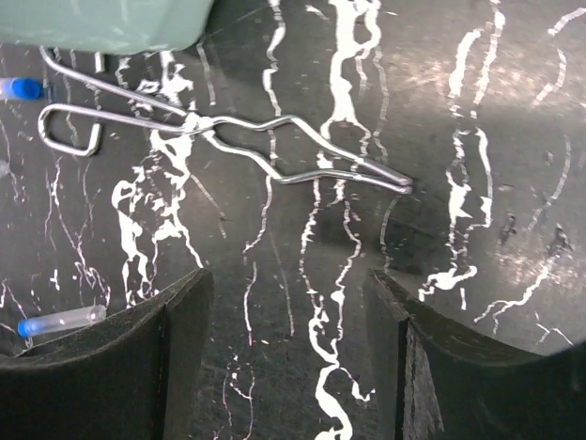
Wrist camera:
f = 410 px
Is the pixel column number of the small blue cap located at (28,89) higher than that of the image's centre column? no
Drag the small blue cap located at (28,89) horizontally toward the nearest side edge of the frame. Which of its sides is at the back, left or right? right
